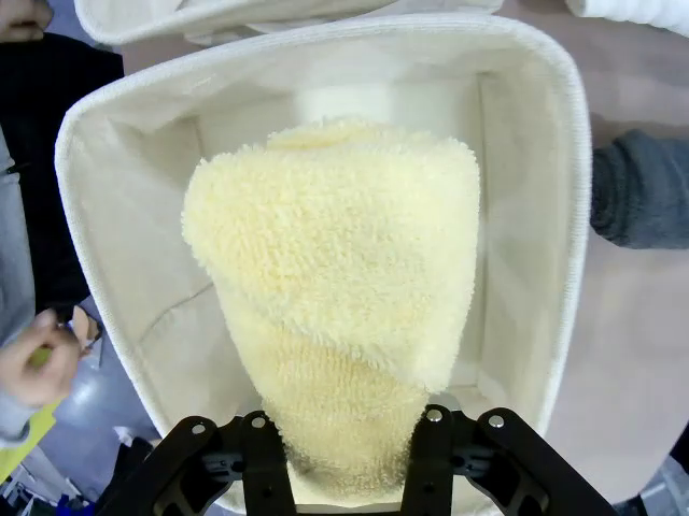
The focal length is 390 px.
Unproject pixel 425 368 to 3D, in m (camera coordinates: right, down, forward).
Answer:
(0.021, 0.027, 0.097)

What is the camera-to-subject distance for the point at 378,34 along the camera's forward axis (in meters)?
0.112

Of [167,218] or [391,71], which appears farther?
[167,218]

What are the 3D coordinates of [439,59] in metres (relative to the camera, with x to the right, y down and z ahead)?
(0.046, -0.098, 0.164)

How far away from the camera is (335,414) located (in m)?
0.099

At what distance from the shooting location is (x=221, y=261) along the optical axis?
0.084m

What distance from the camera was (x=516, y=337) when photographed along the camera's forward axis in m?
0.238

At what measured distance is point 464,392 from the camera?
32.1 centimetres

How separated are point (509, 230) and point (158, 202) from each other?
214 mm

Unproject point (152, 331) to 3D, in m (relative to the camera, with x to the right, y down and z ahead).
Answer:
(-0.111, 0.039, 0.206)

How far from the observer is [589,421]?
1.130ft

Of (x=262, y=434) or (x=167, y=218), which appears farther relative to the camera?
(x=167, y=218)

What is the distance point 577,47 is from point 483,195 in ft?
0.427

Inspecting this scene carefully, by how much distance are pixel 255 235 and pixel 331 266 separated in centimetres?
1.7

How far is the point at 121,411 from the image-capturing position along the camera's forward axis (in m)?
1.682

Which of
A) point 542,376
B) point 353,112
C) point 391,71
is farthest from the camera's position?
point 353,112

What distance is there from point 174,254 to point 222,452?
0.160m

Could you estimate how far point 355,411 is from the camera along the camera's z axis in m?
0.098

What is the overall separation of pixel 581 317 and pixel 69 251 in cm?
54.4

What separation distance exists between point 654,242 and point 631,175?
4.8 centimetres

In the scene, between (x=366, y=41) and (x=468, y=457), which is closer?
(x=468, y=457)

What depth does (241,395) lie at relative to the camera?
0.304 metres

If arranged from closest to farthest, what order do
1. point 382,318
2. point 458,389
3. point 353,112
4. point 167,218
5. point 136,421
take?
point 382,318
point 167,218
point 353,112
point 458,389
point 136,421
